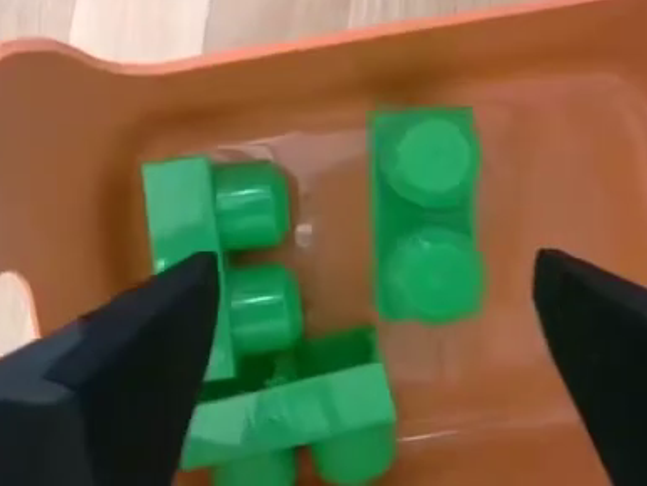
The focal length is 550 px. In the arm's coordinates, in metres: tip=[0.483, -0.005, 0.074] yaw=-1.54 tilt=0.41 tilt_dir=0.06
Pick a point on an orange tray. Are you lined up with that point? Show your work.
Orange tray: at (41, 101)
Where the gripper would land: (368, 266)
Gap right in the image ≈ -0.075 m
Gap up in the image ≈ 0.039 m
Image right, in the arm's axes = (cos(yaw), sin(yaw)) = (cos(-1.54), sin(-1.54)) = (0.031, -1.000)
Image up, in the arm's axes = (-sin(yaw), cos(yaw)) = (1.000, 0.031)
Move = gap right × image right + gap up × image up = -0.075 × (0.031, -1.000) + 0.039 × (1.000, 0.031) = (0.037, 0.076) m
Target = tip + move = (0.483, -0.005) + (0.037, 0.076) = (0.520, 0.071) m
Length of the move = √(0.037² + 0.076²) = 0.085 m
Lined up (within 0.02 m)? 0.085 ≥ 0.02, so no
